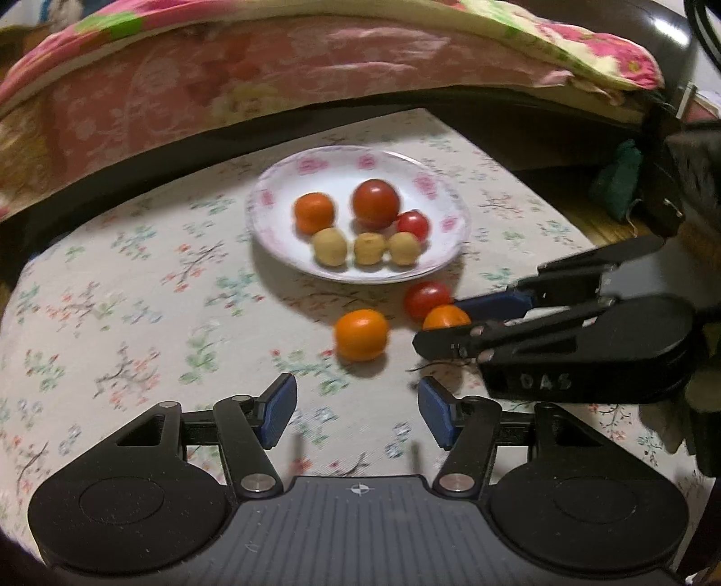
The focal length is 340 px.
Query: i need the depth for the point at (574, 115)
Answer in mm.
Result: approx. 602 millimetres
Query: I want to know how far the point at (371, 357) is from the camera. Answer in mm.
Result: approx. 212 millimetres
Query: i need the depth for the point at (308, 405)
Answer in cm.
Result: approx. 20.0 centimetres
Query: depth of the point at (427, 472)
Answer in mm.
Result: approx. 180 millimetres
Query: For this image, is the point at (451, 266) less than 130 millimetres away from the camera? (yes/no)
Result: no
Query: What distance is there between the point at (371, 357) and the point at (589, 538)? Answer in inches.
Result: approx. 7.0 inches
